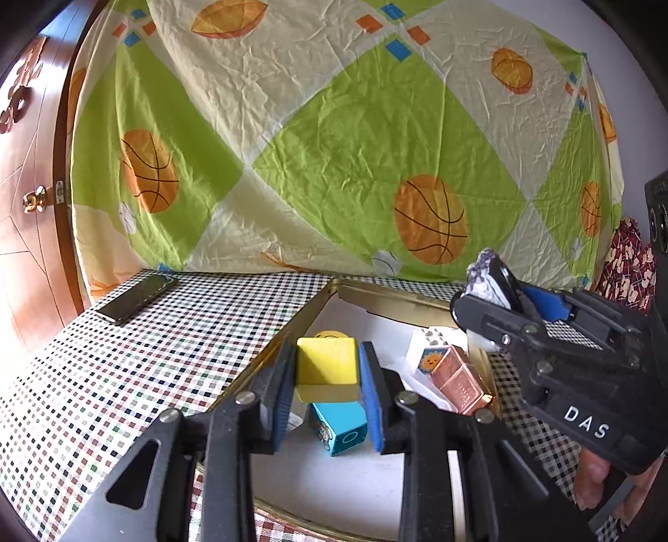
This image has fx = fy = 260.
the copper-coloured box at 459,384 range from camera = 19 centimetres.
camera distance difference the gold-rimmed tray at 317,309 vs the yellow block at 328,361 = 21 centimetres.
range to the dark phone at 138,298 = 33 centimetres.
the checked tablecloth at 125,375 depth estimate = 20 centimetres.
